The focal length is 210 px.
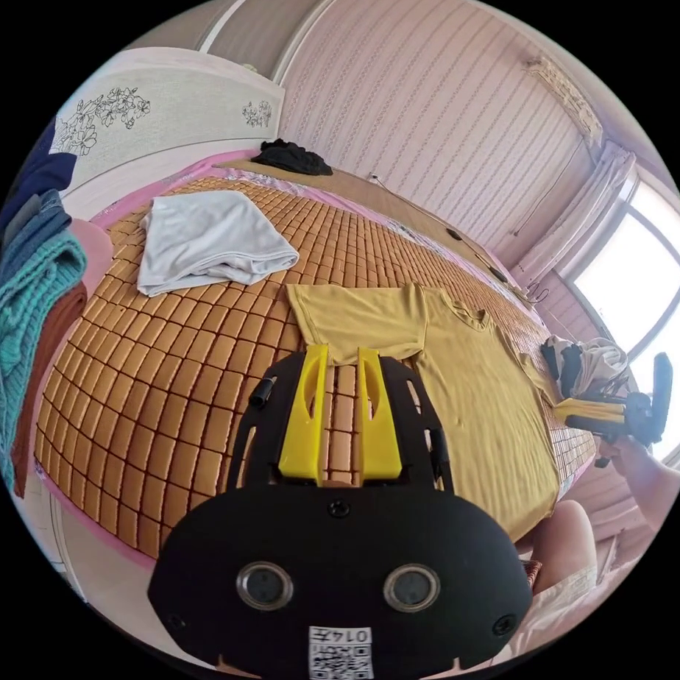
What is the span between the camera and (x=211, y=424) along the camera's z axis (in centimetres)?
19.0

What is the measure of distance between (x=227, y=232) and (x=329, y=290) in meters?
0.26

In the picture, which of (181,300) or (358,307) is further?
(358,307)

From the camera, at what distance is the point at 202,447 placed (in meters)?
0.17

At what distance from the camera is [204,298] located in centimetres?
28.0

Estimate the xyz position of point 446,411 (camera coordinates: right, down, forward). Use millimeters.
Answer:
(180, 121, 310)

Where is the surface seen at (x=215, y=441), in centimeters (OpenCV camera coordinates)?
(-13.3, 10.7, 18.2)

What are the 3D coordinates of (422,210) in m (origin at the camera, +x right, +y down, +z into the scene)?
(0.742, -1.183, 1.582)

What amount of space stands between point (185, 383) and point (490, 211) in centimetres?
275.3

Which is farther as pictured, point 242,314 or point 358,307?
point 358,307

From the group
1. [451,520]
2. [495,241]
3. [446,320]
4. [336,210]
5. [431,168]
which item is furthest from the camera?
[495,241]

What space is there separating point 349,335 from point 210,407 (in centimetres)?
22.4

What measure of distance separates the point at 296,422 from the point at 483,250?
95.51 inches

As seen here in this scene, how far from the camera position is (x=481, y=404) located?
0.35m

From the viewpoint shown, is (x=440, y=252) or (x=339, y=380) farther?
(x=440, y=252)

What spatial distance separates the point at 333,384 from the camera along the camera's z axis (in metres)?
0.27

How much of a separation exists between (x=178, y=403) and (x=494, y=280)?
5.218 feet

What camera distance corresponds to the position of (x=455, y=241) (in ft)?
4.22

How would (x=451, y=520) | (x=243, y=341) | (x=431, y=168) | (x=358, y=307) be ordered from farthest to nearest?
(x=431, y=168), (x=358, y=307), (x=243, y=341), (x=451, y=520)

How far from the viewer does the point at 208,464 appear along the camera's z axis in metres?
0.17

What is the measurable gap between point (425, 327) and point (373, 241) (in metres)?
0.37

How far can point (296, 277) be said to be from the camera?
38.7 cm

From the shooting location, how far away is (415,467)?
0.06m
